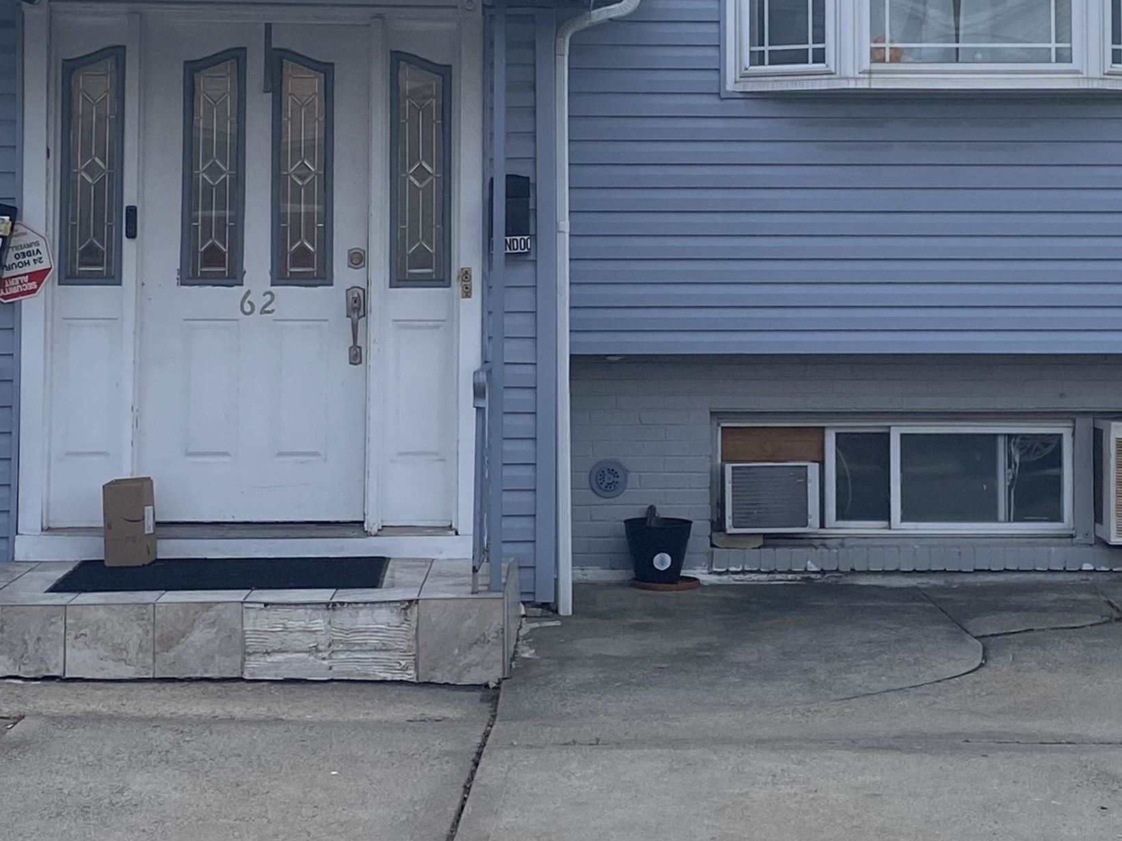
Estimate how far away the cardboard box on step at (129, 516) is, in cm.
762.5
